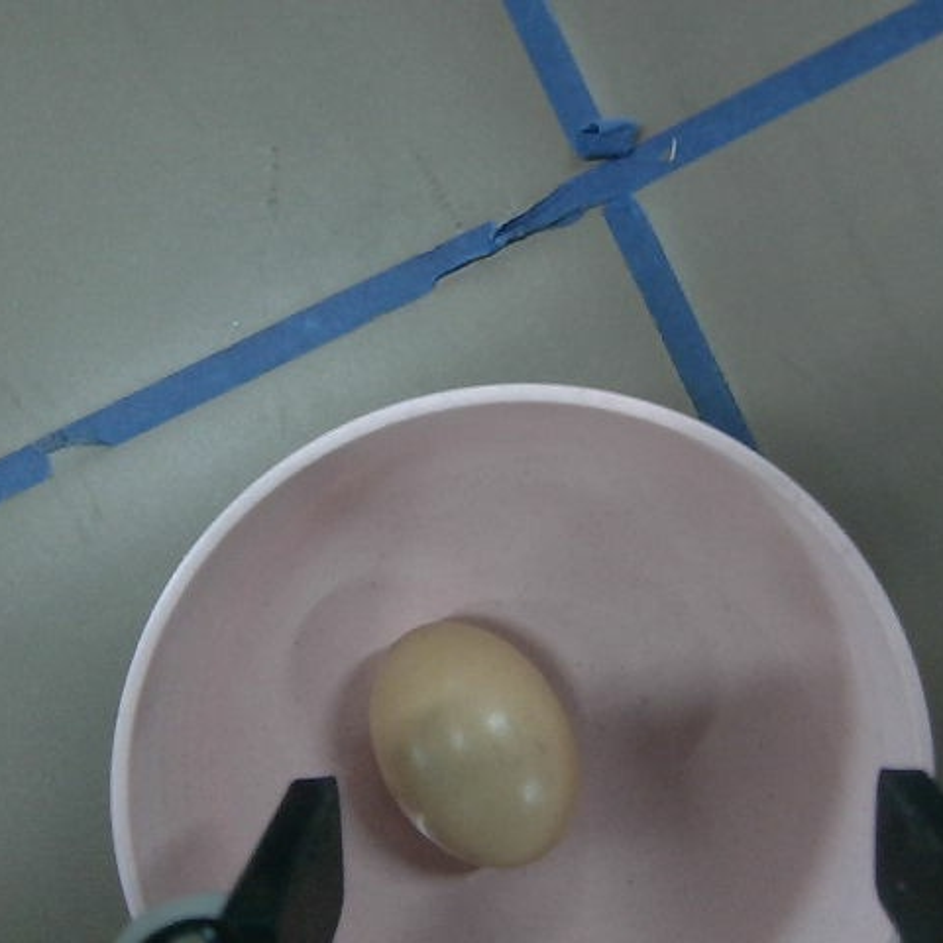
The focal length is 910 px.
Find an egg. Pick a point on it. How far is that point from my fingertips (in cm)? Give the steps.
Where the fingertips would meet: at (602, 800), depth ≈ 16.0 cm
Egg: at (476, 755), depth ≈ 19.2 cm
Forward = object depth − fingertip depth = 19.2 − 16.0 = 3.2 cm
Right of the fingertips ≈ -2.4 cm
Down from the fingertips ≈ 0.2 cm
Straight-line distance = √(forward² + right² + down²) = √(3.2² + (-2.4)² + 0.2²) = 4.0 cm
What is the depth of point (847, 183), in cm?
22.5
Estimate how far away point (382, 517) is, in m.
0.205
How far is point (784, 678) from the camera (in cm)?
19.8
